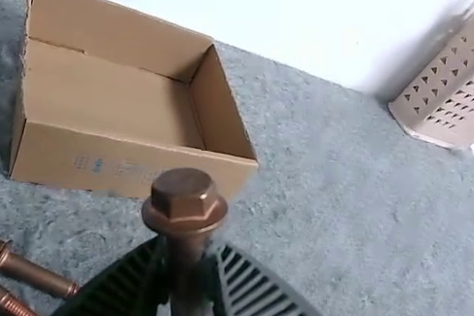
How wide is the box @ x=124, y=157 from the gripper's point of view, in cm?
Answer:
15.8 centimetres.
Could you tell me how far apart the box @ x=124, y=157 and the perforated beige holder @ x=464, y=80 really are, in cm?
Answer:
49.1 centimetres.
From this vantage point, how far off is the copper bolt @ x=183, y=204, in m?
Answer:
0.098 metres.
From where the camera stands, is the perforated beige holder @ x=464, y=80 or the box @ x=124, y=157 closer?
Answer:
The box.
